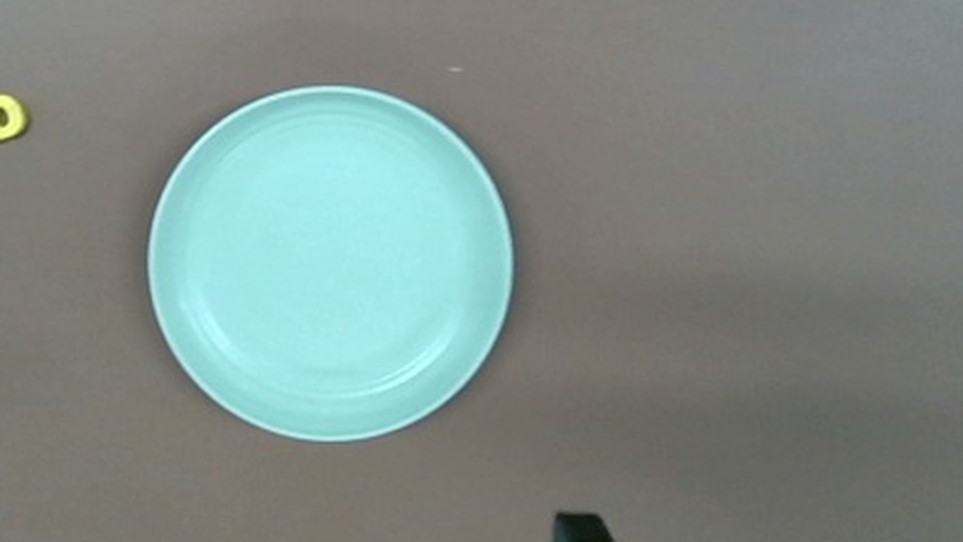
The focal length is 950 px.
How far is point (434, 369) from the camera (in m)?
0.54
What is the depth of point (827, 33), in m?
0.52
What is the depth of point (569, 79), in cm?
52.5
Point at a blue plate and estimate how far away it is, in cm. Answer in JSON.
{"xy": [329, 251], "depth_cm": 53.8}
